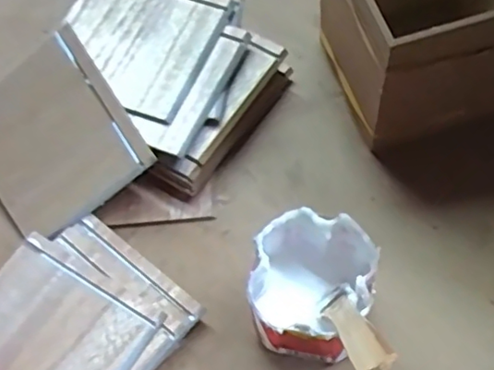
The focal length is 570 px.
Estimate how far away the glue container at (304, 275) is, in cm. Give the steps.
Opposite edges: (308, 208), (309, 358)
Real span ≈ 8.8 cm
Span in pixels = √((309 - 308)² + (358 - 208)²) = 150 px
Distance from the camera = focal length × real span / span in pixels = 570 × 8.8 / 150 = 33.4 cm
